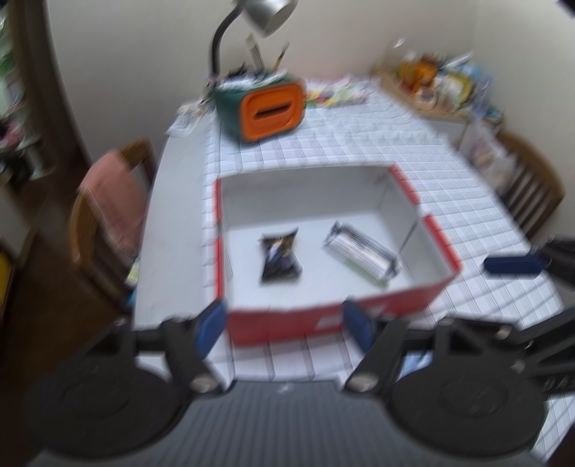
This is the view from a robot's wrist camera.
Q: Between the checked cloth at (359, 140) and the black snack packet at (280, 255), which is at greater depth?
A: The checked cloth is the more distant one.
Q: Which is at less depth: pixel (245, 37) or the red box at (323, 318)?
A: That would be the red box at (323, 318).
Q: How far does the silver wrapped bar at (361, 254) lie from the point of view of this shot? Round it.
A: Approximately 39 centimeters.
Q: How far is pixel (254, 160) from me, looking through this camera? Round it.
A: Pixel (254, 160) sits about 58 centimeters away.
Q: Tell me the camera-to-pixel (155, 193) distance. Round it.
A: I'd say 51 centimeters.
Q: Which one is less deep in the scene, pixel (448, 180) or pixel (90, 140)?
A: Pixel (448, 180) is closer to the camera.
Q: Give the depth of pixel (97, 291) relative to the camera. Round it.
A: Pixel (97, 291) sits about 45 centimeters away.
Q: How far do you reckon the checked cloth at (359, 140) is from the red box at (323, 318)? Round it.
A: roughly 53 centimeters
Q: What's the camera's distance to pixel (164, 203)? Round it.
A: Around 49 centimeters.
